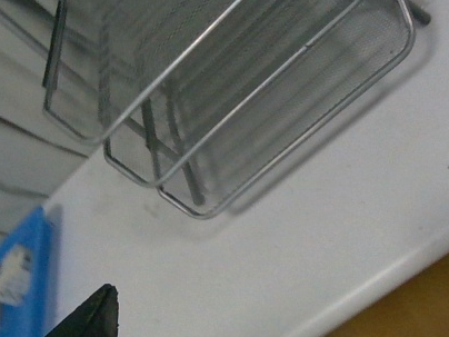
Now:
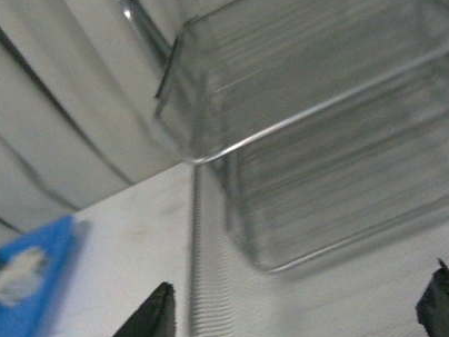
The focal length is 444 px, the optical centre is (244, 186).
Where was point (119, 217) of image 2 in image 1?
[83, 192]
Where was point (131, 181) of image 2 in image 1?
[84, 154]
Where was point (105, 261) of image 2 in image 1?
[82, 239]
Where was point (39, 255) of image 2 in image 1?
[22, 252]
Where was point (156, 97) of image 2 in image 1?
[43, 85]
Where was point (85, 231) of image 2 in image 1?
[59, 215]
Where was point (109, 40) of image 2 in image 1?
out of view
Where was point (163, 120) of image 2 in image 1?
[53, 111]
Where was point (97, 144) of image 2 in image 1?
[35, 131]
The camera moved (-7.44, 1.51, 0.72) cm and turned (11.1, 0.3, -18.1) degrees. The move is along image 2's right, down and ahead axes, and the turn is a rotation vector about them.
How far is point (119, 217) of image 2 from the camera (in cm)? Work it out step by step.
Same point in image 1: (83, 192)
Lens distortion: small
Corrected for the turn = (83, 192) rotated by (-11.1, -0.3, 18.1) degrees = (71, 226)
Disparity in x = 71 - 119 = -48 px
Pixels from centre = 71 - 244 = -173 px
Depth = (focal length * move right - pixels from centre * move ahead) / disparity = (444 * (-7.44) - (-173) * 0.72) / (-48) = (-3303.36 - (-124.56)) / (-48) = -3178.8 / (-48) = 66.2 cm
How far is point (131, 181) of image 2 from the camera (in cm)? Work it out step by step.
Same point in image 1: (84, 154)
Lens distortion: small
Corrected for the turn = (84, 154) rotated by (-11.1, -0.3, 18.1) degrees = (87, 190)
Disparity in x = 87 - 131 = -44 px
Pixels from centre = 87 - 244 = -157 px
Depth = (focal length * move right - pixels from centre * move ahead) / disparity = (444 * (-7.44) - (-157) * 0.72) / (-44) = (-3303.36 - (-113.04)) / (-44) = -3190.32 / (-44) = 72.5 cm
